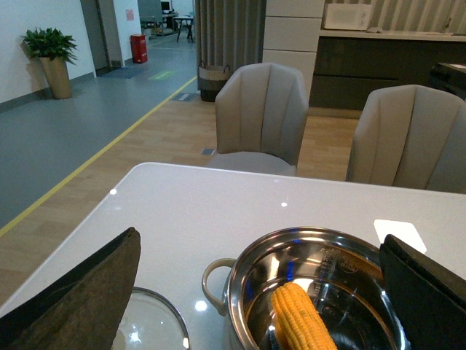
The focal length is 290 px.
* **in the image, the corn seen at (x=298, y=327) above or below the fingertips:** below
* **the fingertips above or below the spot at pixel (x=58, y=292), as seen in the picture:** above
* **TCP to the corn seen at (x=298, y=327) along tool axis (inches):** 4.7
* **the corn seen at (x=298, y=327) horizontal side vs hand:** right
